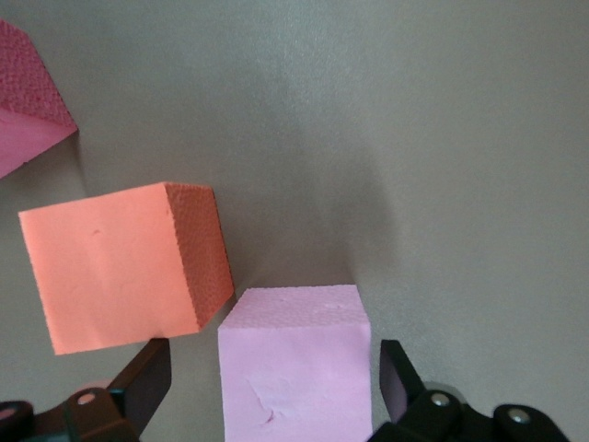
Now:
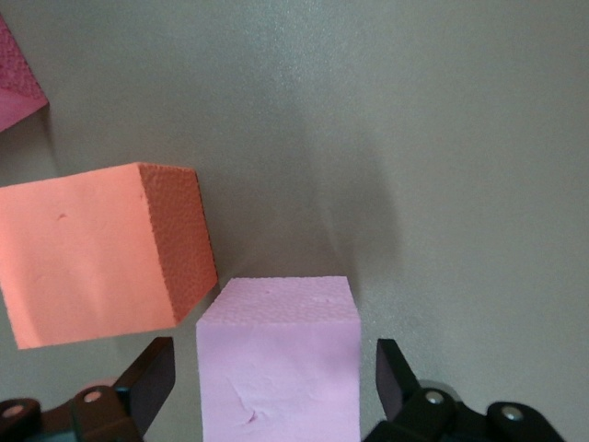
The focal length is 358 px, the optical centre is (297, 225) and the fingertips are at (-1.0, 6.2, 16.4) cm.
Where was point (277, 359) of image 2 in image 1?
[292, 361]
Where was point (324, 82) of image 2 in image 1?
[330, 104]
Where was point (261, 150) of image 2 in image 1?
[273, 168]
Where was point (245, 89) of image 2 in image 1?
[257, 112]
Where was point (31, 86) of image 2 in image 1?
[63, 114]
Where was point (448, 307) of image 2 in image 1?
[454, 312]
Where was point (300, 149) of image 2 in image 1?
[309, 166]
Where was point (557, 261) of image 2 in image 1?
[558, 266]
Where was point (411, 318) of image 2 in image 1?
[419, 324]
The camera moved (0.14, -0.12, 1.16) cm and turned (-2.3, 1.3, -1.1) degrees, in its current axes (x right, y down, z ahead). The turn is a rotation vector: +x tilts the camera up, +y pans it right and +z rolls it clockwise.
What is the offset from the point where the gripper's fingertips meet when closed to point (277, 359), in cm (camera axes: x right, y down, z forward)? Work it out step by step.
Match in image 1: (292, 361)
Lens distortion: small
With the camera's turn undone = (292, 361) rotated by (2.3, -1.3, 1.1) degrees = (282, 345)
Shift in y = 345 - 359 = -14 px
Pixels from centre = 345 - 225 = 120 px
Depth = (focal length * move down - pixels from centre * move ahead) / shift = (358 * (-0.12) - 120 * 1.16) / (-14) = (-42.96 - 139.2) / (-14) = -182.16 / (-14) = 13.0 cm
Right of the camera = (x - centre x) * depth / focal length = (277 - 297) * 13.0 / 358 = -0.7 cm
Down from the camera = (y - centre y) * depth / focal length = (359 - 225) * 13.0 / 358 = 4.9 cm
From the fingertips = (right, down, depth) - fingertips = (-0.7, 4.9, 13.0) - (-1.0, 6.2, 16.4) = (0.3, -1.3, -3.4) cm
Between the fingers? maybe
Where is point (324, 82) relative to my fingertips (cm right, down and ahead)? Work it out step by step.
Match in image 1: (330, 104)
Lens distortion: small
With the camera's turn undone = (330, 104) rotated by (2.3, -1.3, 1.1) degrees = (325, 89)
Shift in y = 89 - 82 = 7 px, too small to triangulate
Depth by eye ≈ 17.2 cm
Right of the camera = (x - centre x) * depth / focal length = (324 - 297) * 17.2 / 358 = 1.3 cm
Down from the camera = (y - centre y) * depth / focal length = (82 - 225) * 17.2 / 358 = -6.9 cm
From the fingertips = (right, down, depth) - fingertips = (1.3, -6.9, 17.2) - (-1.0, 6.2, 16.4) = (2.3, -13.1, 0.8) cm
Between the fingers? no
